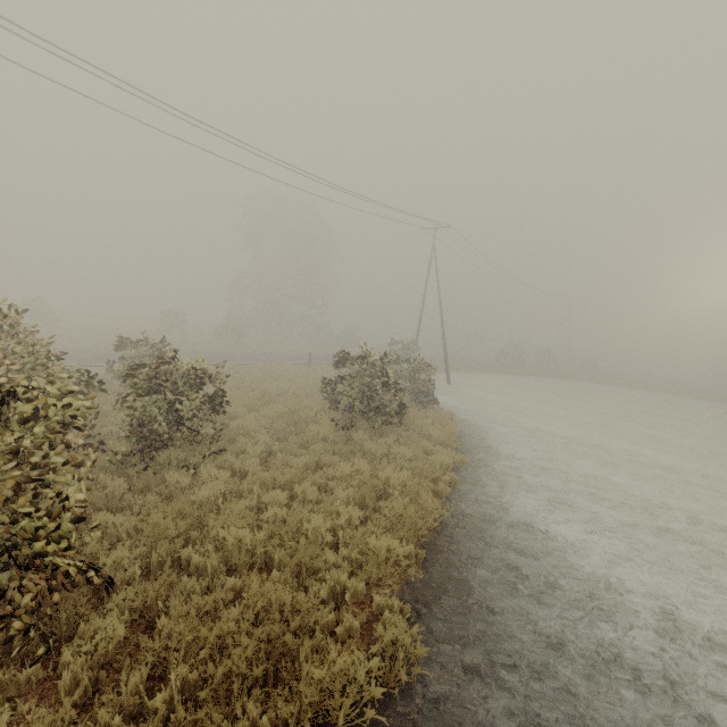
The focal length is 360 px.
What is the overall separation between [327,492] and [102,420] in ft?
21.2

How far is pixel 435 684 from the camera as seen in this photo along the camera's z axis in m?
3.99

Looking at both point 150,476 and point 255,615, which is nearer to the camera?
point 255,615

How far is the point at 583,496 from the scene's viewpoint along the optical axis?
32.0ft

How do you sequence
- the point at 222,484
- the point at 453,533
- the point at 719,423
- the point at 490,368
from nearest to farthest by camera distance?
the point at 222,484 → the point at 453,533 → the point at 719,423 → the point at 490,368

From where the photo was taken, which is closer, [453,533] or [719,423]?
[453,533]

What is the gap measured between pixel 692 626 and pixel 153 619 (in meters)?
7.55

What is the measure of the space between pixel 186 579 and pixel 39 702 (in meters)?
1.54

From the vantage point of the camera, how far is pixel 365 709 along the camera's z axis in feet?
11.0

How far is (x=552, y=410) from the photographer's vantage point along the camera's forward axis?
22984 millimetres

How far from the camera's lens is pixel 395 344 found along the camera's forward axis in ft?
89.8

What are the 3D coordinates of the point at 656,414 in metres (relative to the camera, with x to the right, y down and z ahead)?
(21.37, 3.69, 26.56)

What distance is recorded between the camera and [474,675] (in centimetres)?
416

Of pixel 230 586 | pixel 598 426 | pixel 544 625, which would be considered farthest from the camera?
pixel 598 426

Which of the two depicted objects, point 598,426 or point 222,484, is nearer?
point 222,484

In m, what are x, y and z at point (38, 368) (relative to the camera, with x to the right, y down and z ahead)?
(-5.56, 0.09, 6.21)

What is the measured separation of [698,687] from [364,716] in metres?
4.17

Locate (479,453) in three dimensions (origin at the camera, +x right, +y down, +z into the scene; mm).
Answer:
(3876, 3006, 12102)

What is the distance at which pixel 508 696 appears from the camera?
156 inches

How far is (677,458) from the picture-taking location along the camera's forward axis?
50.4 ft
